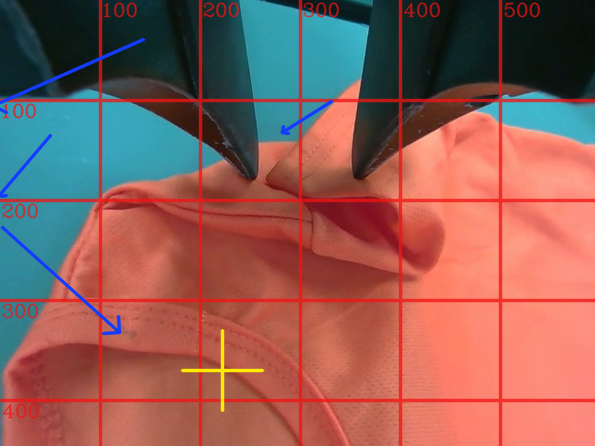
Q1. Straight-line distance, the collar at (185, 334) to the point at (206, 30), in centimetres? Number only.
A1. 8.7

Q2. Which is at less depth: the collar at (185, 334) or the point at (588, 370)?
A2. collar at (185, 334)

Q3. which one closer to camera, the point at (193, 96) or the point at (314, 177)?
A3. point at (193, 96)

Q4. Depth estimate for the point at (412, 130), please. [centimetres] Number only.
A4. 9.3

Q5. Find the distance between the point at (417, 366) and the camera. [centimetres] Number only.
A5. 13.4

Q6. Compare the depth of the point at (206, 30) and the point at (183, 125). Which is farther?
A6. point at (183, 125)

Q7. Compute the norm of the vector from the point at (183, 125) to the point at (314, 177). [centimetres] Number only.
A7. 6.5

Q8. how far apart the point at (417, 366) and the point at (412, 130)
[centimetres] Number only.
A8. 9.0

